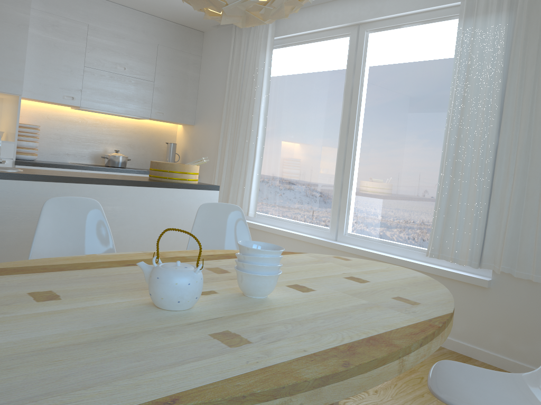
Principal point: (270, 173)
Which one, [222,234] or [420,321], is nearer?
[420,321]

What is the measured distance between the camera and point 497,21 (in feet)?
10.2

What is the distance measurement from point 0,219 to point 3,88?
2.04 metres

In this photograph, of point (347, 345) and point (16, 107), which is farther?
point (16, 107)

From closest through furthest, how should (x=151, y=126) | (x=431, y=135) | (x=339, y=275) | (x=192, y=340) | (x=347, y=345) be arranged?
(x=192, y=340)
(x=347, y=345)
(x=339, y=275)
(x=431, y=135)
(x=151, y=126)

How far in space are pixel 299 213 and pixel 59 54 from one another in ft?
9.32

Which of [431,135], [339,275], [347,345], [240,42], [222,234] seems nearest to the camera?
[347,345]

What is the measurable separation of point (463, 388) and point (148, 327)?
3.67ft

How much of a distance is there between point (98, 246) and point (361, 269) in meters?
1.23

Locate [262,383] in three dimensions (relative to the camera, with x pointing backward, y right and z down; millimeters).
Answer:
(-877, -15, 396)

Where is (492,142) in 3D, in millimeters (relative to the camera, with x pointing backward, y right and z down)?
(-3038, 1443, -198)

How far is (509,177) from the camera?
2966mm

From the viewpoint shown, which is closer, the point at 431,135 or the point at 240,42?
the point at 431,135

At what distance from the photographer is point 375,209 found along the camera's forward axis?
3.88 metres

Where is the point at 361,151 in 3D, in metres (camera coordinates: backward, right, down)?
(-4.03, 0.78, -0.18)

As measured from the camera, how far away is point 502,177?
301cm

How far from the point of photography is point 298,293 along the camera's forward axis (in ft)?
5.05

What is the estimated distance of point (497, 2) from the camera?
122 inches

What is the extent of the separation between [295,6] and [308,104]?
303cm

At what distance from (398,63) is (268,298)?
2893mm

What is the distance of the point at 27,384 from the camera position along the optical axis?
79 centimetres

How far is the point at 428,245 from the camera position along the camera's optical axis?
133 inches

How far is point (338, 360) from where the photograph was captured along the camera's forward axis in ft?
3.35
